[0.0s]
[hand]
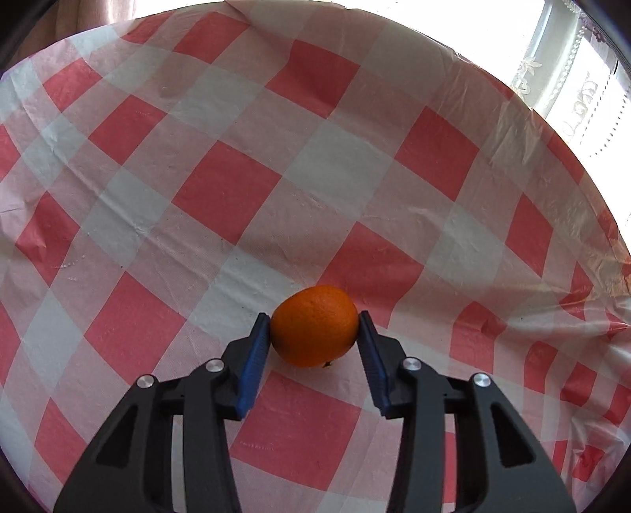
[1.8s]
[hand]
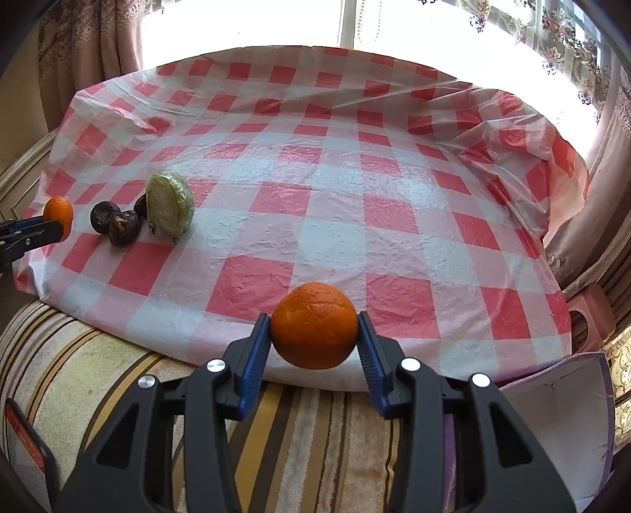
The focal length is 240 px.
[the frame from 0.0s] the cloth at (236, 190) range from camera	14.7 centimeters
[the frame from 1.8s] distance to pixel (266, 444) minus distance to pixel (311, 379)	-3.5 centimeters
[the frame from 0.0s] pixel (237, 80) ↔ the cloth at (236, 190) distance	9.2 centimeters
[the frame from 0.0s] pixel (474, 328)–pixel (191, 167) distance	24.3 centimeters
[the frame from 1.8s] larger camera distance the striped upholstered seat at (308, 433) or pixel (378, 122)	pixel (378, 122)
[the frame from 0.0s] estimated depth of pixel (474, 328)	16.0 centimeters
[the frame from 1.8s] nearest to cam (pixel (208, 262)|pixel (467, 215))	pixel (208, 262)
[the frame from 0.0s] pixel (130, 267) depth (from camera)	12.5 centimeters
